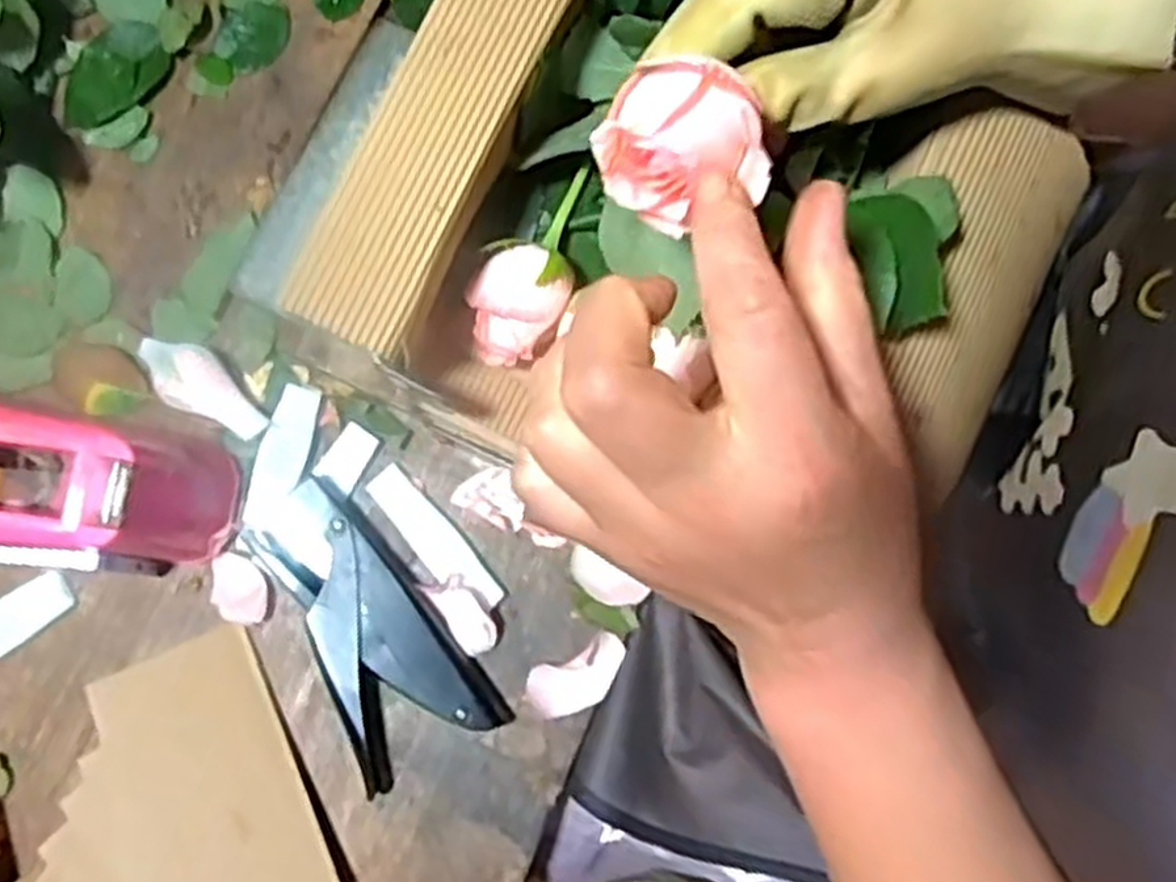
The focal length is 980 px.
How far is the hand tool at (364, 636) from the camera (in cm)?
49.1
